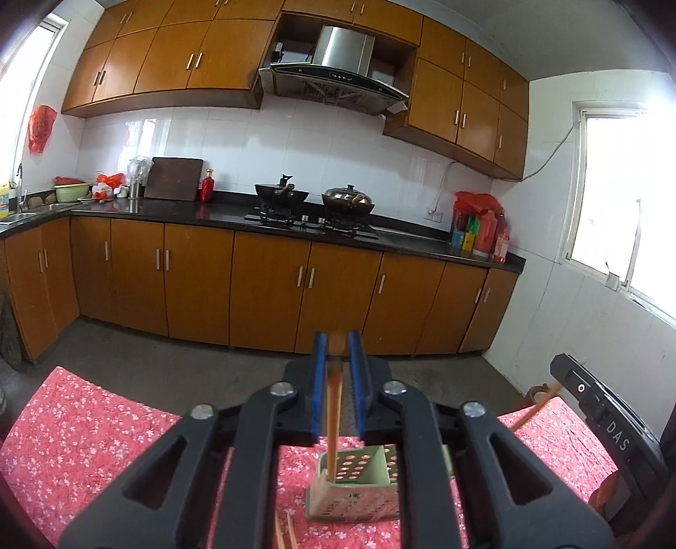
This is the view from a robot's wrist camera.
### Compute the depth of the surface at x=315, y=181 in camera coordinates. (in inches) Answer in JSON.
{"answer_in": 64.3}

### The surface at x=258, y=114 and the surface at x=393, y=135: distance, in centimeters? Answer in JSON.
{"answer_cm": 91.5}

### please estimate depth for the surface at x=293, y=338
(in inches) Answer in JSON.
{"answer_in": 54.3}

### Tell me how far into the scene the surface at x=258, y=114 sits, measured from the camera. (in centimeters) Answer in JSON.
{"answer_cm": 140.6}

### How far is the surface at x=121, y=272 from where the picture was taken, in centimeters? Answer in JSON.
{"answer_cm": 104.1}

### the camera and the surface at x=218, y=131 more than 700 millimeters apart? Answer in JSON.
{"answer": true}

